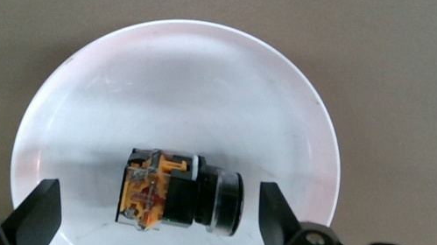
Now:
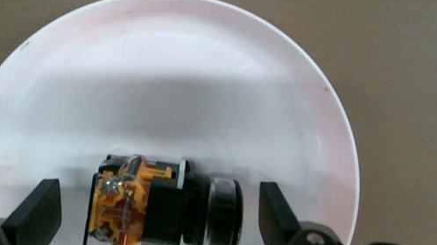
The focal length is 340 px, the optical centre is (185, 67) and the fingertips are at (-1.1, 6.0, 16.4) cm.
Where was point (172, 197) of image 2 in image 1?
[188, 187]
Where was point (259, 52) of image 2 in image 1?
[262, 68]
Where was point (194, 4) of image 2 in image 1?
[209, 29]
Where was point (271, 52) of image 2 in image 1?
[272, 69]
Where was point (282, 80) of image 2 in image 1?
[280, 92]
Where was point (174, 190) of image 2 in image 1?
[189, 181]
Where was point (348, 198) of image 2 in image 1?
[331, 189]
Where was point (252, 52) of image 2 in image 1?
[256, 67]
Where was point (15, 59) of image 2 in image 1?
[59, 72]
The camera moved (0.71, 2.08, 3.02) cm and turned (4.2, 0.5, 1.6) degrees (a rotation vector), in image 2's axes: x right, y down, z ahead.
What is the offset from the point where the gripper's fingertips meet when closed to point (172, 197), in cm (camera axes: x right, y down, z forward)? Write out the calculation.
In image 1: (188, 187)
Lens distortion: small
With the camera's turn undone = (188, 187) rotated by (-4.2, -0.5, -1.6) degrees = (189, 216)
Disparity in y = 216 - 197 = 19 px
Pixels from centre = 216 - 67 = 149 px
Depth = (focal length * move down - pixels from centre * move ahead) / disparity = (340 * 2.08 - 149 * 3.02) / 19 = (707.2 - 449.98) / 19 = 257.22 / 19 = 13.5 cm
Right of the camera = (x - centre x) * depth / focal length = (172 - 185) * 13.5 / 340 = -0.5 cm
Down from the camera = (y - centre y) * depth / focal length = (197 - 67) * 13.5 / 340 = 5.2 cm
From the fingertips = (right, down, depth) - fingertips = (-0.5, 5.2, 13.5) - (-1.1, 6.0, 16.4) = (0.6, -0.8, -2.9) cm
Between the fingers? maybe
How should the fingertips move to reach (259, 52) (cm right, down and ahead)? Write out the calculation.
In image 1: (262, 68)
Lens distortion: small
With the camera's turn undone = (262, 68) rotated by (-4.2, -0.5, -1.6) degrees = (259, 91)
Disparity in y = 91 - 52 = 39 px
Pixels from centre = 91 - 67 = 24 px
Depth = (focal length * move down - pixels from centre * move ahead) / disparity = (340 * 2.08 - 24 * 3.02) / 39 = (707.2 - 72.48) / 39 = 634.72 / 39 = 16.3 cm
Right of the camera = (x - centre x) * depth / focal length = (259 - 185) * 16.3 / 340 = 3.5 cm
Down from the camera = (y - centre y) * depth / focal length = (52 - 67) * 16.3 / 340 = -0.7 cm
From the fingertips = (right, down, depth) - fingertips = (3.5, -0.7, 16.3) - (-1.1, 6.0, 16.4) = (4.6, -6.7, -0.1) cm
Between the fingers? no
